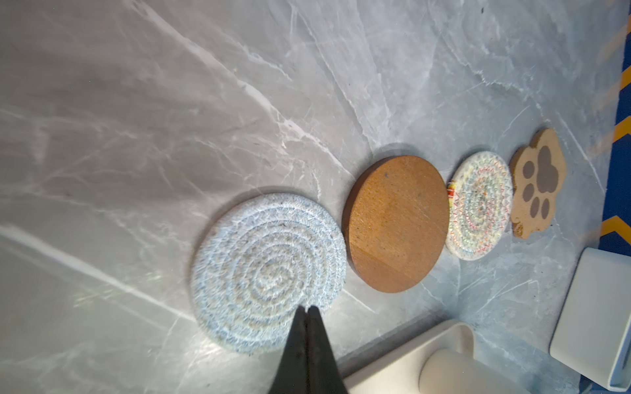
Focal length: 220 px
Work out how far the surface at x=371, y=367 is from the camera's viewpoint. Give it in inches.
~7.5 inches
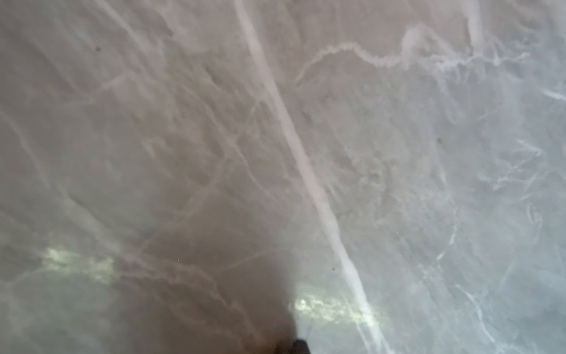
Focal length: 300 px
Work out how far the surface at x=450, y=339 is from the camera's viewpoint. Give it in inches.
~4.4 inches
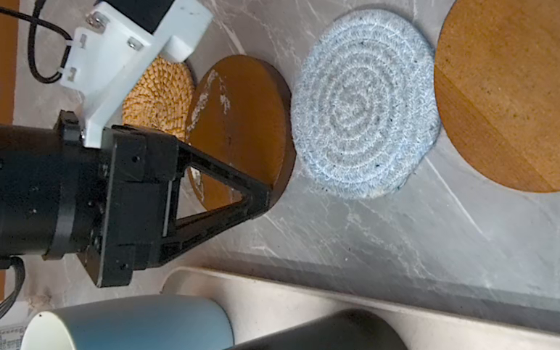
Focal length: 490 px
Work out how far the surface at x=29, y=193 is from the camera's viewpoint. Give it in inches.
~9.6 inches
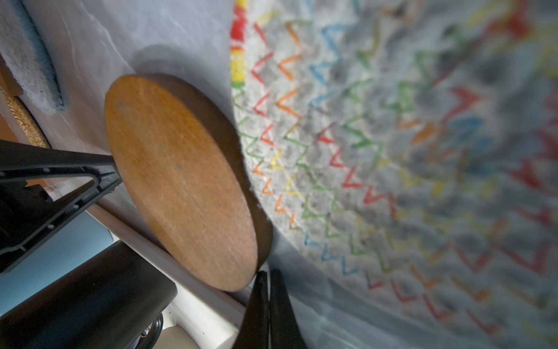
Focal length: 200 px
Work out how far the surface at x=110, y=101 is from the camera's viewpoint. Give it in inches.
~3.6 inches
